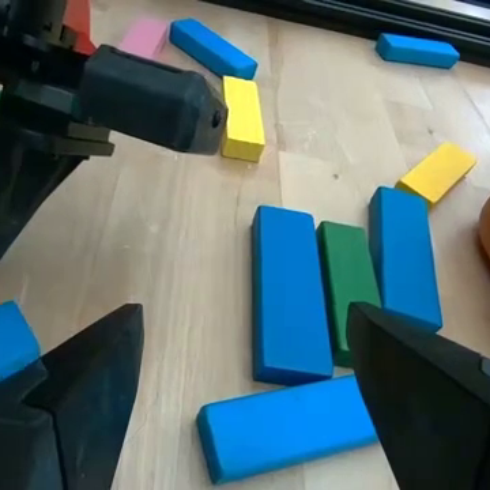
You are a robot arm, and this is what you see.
Operator: remaining end effector advance to the green block at (345,256)? Give it in meters. Leave out the unit.
Robot: 0.11
Operator: Distance-wise, which is closer to the fingertips: the long blue block at (290,324) or the pink block at (142,42)?
Robot: long blue block
Operator: Exercise: find the lateral displacement from the fingertips to the green block at (345,256). Give it in meters. Leave out the unit. Positive means right.
Robot: 0.06
